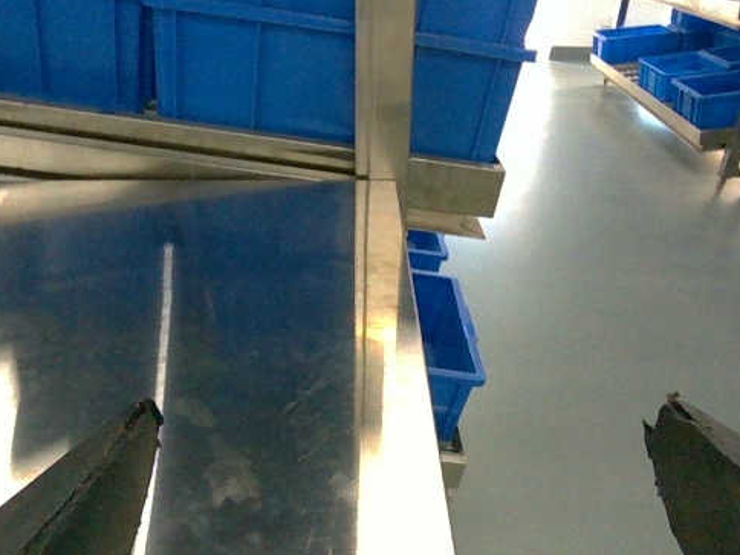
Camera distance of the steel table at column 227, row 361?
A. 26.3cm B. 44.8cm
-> B
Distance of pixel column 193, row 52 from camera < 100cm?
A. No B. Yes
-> B
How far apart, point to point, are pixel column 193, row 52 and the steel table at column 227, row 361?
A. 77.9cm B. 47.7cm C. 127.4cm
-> B
